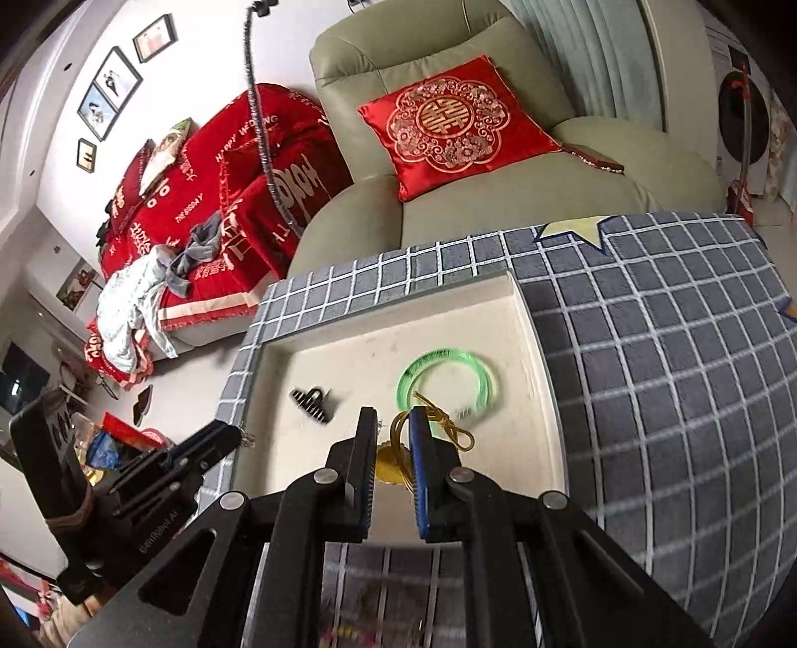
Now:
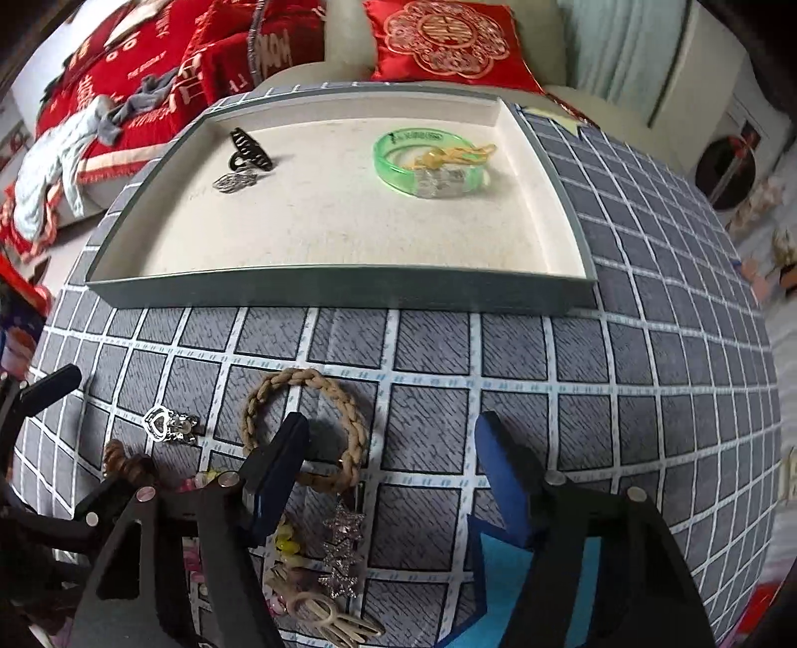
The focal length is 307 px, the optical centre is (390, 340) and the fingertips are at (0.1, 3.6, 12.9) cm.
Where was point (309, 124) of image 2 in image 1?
[353, 342]
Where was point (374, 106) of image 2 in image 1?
[400, 313]
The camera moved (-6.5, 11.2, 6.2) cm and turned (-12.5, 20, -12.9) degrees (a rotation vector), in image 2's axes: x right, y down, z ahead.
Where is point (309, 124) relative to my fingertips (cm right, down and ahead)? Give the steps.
Match in image 1: (353, 342)
Lens distortion: too large to triangulate
Depth ≈ 22.3 cm
Right of the camera ≈ -7.4 cm
Down from the camera ≈ -19.7 cm
Offset = (right, down, depth) − fingertips = (-7.4, -19.7, 22.3) − (0.1, 3.6, 12.9) = (-7.5, -23.3, 9.4) cm
Between the fingers? no
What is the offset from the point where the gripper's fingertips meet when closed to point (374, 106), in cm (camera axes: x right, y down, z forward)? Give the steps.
Match in image 1: (400, 313)
Lens distortion: too large to triangulate
Depth ≈ 21.4 cm
Right of the camera ≈ -1.4 cm
Down from the camera ≈ -20.8 cm
Offset = (right, down, depth) − fingertips = (-1.4, -20.8, 21.4) − (0.1, 3.6, 12.9) = (-1.5, -24.4, 8.5) cm
Between the fingers? no
